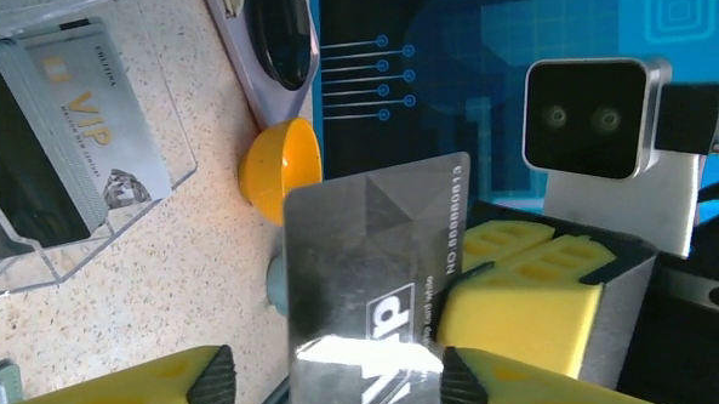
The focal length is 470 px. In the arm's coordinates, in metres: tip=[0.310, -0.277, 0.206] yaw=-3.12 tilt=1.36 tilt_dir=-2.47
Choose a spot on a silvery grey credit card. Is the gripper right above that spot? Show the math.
Silvery grey credit card: pixel (367, 307)
Where the gripper would land: (311, 368)
Error right in the image ≈ 0.008 m
Error up in the image ≈ 0.012 m
Image right, in the arm's axes = (cos(yaw), sin(yaw)) = (cos(-3.12), sin(-3.12)) = (-1.000, -0.022)
Image up, in the arm's axes = (-sin(yaw), cos(yaw)) = (0.022, -1.000)
Move = error right × image right + error up × image up = 0.008 × (-1.000, -0.022) + 0.012 × (0.022, -1.000) = (-0.008, -0.012) m
Goal = tip + move = (0.310, -0.277) + (-0.008, -0.012) = (0.302, -0.289) m
Length of the move = √((-0.008)² + (-0.012)²) = 0.014 m
Lined up (within 0.02 m)? 0.014 < 0.02, so yes
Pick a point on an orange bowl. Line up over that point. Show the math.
Orange bowl: pixel (280, 168)
Where the gripper would land: (311, 368)
Error right in the image ≈ 0.285 m (as if seen from straight overhead; perspective puts the point's pixel left of the landing spot)
Error up in the image ≈ 0.109 m
Image right, in the arm's axes = (cos(yaw), sin(yaw)) = (cos(-3.12), sin(-3.12)) = (-1.000, -0.022)
Image up, in the arm's axes = (-sin(yaw), cos(yaw)) = (0.022, -1.000)
Move = error right × image right + error up × image up = 0.285 × (-1.000, -0.022) + 0.109 × (0.022, -1.000) = (-0.283, -0.115) m
Goal = tip + move = (0.310, -0.277) + (-0.283, -0.115) = (0.027, -0.392) m
Length of the move = √((-0.283)² + (-0.115)²) = 0.305 m
Lined up to begin with (within 0.02 m)? 0.305 ≥ 0.02, so no
